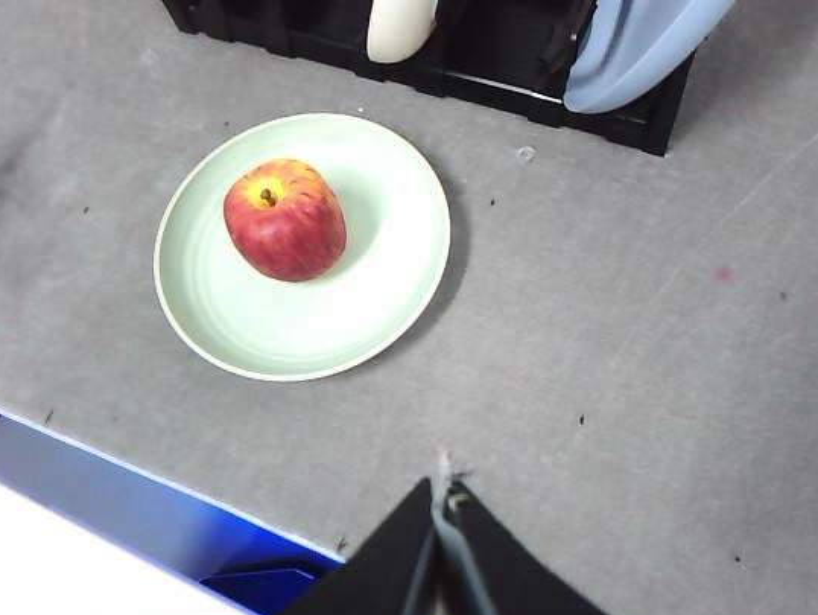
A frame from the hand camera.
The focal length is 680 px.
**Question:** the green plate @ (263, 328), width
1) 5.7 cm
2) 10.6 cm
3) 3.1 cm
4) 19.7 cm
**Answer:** 4)

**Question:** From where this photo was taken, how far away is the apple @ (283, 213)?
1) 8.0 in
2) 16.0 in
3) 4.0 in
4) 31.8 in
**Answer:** 2)

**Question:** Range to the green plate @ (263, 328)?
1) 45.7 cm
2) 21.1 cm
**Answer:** 1)

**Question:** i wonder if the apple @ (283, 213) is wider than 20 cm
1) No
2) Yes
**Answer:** 1)

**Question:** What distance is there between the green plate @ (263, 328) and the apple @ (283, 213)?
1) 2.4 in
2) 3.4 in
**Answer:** 2)

